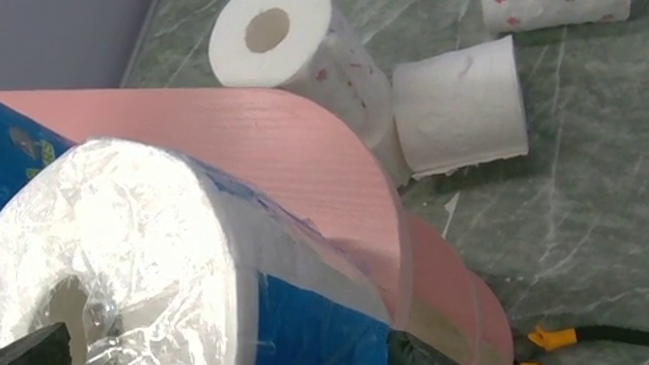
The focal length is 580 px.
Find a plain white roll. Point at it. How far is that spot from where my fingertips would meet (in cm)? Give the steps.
Where the fingertips would meet: at (223, 337), depth ≈ 14.9 cm
Plain white roll: at (456, 91), depth ≈ 48.8 cm
Ahead = object depth - fingertip depth = 48.8 - 14.9 = 33.9 cm
Right of the fingertips ≈ 18.5 cm
Down from the fingertips ≈ -16.6 cm
Straight-line distance = √(ahead² + right² + down²) = √(33.9² + 18.5² + (-16.6)²) = 42.0 cm
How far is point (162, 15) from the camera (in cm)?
84.7
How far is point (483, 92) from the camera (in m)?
0.478
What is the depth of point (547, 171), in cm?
53.2
